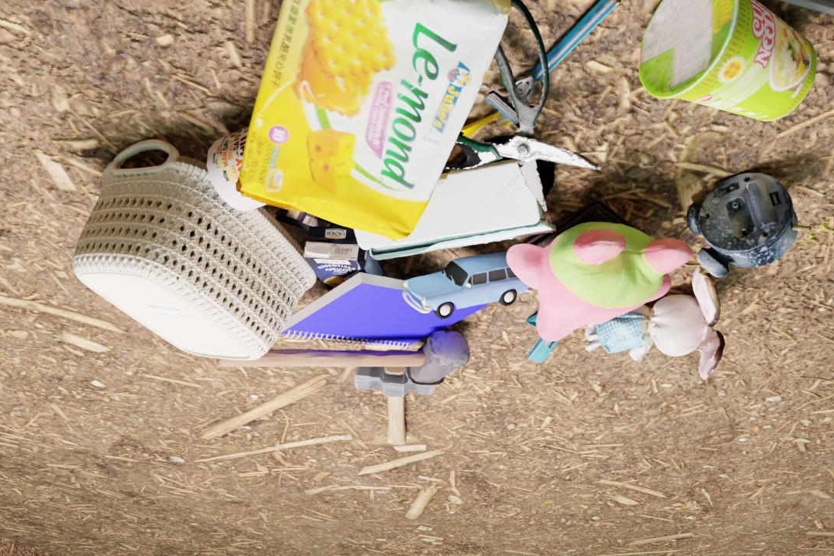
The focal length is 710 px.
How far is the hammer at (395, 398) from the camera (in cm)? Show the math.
Edge pixels: (354, 385), (436, 385)
Physical size parallel to the image plane: about 13.6 cm
Size in the image = 436 - 354 = 82 px
Distance = focal length * physical size / size in the image = 710 * 13.6 / 82 = 117.8 cm
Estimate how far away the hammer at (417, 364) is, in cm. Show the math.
Edge pixels: (223, 365), (466, 338)
Physical size parallel to the image plane: about 31.9 cm
Size in the image = sqrt((466 - 223)^2 + (365 - 338)^2) = 244 px
Distance = focal length * physical size / size in the image = 710 * 31.9 / 244 = 92.8 cm
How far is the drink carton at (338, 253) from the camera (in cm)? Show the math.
Edge pixels: (306, 260), (377, 261)
Physical size parallel to the image plane: about 8.3 cm
Size in the image = sqrt((377 - 306)^2 + (261 - 260)^2) = 71 px
Distance = focal length * physical size / size in the image = 710 * 8.3 / 71 = 83.0 cm
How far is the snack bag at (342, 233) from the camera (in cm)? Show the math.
Edge pixels: (276, 216), (399, 255)
Physical size parallel to the image plane: about 14.4 cm
Size in the image = sqrt((399 - 276)^2 + (255 - 216)^2) = 129 px
Distance = focal length * physical size / size in the image = 710 * 14.4 / 129 = 79.3 cm
